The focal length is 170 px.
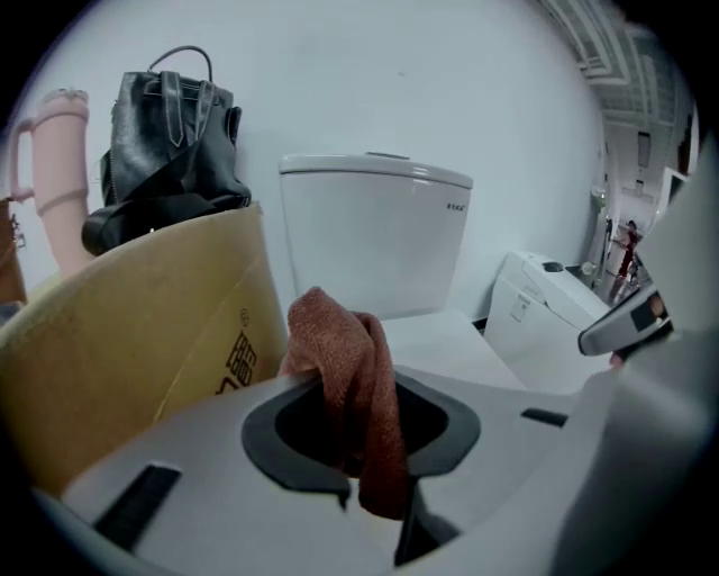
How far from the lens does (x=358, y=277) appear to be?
30.4 centimetres

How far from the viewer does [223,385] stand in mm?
172

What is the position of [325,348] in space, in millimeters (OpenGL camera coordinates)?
(-17, -30, -78)

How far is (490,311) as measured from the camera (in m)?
0.71

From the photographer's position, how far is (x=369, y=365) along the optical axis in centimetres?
8.4

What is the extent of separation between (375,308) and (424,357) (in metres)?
0.13

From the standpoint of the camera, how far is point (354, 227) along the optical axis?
0.26m

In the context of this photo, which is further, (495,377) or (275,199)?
(275,199)

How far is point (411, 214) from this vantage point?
270 mm

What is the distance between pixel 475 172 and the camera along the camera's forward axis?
0.46 meters

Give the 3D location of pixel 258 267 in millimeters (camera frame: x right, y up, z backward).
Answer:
(-238, 45, -365)

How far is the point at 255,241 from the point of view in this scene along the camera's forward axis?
350 mm

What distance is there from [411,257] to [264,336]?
361mm

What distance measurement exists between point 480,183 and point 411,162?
47.1cm

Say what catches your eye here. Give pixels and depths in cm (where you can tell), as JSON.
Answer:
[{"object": "reddish-brown cloth", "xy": [337, 338], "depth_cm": 8.0}, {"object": "pink bottle", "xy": [57, 158]}, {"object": "big cardboard box", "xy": [135, 348]}, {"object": "white toilet", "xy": [371, 225], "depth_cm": 26.5}, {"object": "black bag", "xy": [167, 147]}]

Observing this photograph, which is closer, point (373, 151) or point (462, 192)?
point (462, 192)

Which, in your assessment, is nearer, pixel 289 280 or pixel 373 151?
pixel 373 151

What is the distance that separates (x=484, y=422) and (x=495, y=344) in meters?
0.92
